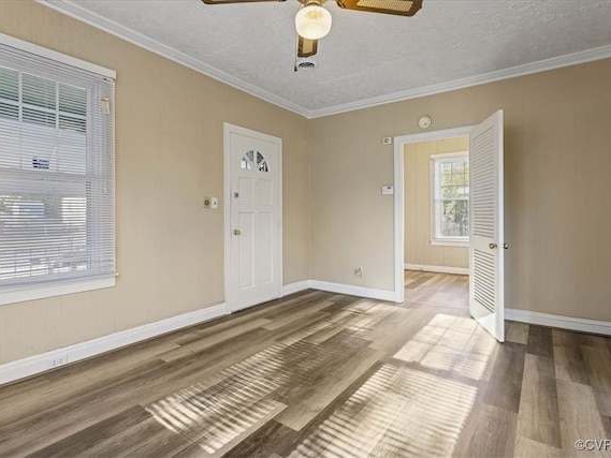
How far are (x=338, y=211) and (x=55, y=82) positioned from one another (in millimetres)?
3528

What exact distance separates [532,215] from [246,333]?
3203 mm

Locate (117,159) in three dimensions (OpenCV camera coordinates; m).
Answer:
(-1.60, -0.59, 2.76)

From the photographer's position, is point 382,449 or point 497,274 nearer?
point 382,449

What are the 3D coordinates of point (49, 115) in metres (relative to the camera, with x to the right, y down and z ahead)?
(-1.89, -0.84, 2.39)

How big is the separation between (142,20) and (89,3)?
36 centimetres

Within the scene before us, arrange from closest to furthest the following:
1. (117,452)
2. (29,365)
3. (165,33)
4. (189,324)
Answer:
(117,452) → (29,365) → (165,33) → (189,324)

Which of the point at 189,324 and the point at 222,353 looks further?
the point at 189,324

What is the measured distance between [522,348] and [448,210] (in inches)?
167

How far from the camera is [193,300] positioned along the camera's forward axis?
11.3 feet

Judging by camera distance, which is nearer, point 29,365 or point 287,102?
point 29,365

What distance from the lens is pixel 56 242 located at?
2.43m

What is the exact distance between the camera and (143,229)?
296 centimetres

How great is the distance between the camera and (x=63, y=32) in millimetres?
2453

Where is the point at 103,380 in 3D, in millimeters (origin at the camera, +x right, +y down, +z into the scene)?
(-1417, 1061, 2276)

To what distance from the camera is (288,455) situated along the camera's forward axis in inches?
62.5

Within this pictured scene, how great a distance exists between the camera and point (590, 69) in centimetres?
325

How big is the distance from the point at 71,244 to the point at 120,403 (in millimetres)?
1282

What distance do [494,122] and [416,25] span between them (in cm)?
114

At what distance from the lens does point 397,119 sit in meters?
4.35

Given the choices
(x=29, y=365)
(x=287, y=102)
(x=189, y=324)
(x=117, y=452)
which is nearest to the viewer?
(x=117, y=452)

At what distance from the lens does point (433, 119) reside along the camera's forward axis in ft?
13.4

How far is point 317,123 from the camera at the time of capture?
5079 mm
